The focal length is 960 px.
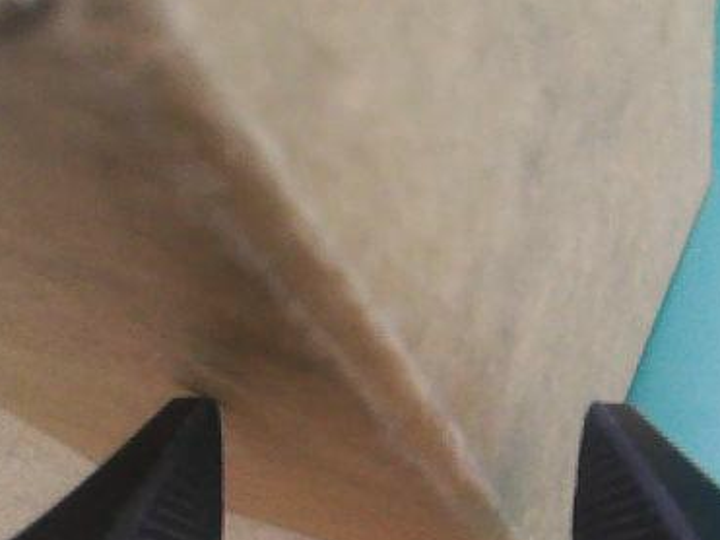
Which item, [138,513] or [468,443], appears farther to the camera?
[468,443]

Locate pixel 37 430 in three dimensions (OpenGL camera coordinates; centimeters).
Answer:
(-8.4, -4.2, -25.8)

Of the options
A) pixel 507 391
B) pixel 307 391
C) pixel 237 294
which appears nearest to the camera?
pixel 237 294

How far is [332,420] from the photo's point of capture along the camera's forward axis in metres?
0.112

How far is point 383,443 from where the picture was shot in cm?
11.2

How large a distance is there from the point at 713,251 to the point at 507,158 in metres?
0.127

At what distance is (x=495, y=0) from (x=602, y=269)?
0.243 feet

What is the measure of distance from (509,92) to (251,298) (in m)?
0.035

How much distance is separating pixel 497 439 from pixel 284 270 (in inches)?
2.41

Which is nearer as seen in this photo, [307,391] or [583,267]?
[307,391]

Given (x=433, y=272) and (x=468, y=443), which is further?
(x=468, y=443)

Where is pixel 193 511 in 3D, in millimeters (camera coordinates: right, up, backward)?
(-18, -26, -108)

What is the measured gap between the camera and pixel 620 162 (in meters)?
0.142

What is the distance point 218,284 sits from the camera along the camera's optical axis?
83mm

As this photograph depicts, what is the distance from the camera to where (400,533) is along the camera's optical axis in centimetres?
16.8

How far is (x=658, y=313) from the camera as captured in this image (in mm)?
212

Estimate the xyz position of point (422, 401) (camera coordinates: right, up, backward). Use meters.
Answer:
(0.007, -0.014, -0.102)

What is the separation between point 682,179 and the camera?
0.614ft

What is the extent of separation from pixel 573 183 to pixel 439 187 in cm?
4.2

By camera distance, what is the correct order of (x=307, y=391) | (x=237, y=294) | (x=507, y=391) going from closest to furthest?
(x=237, y=294), (x=307, y=391), (x=507, y=391)

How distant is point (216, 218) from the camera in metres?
0.070

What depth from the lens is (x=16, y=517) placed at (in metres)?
0.255
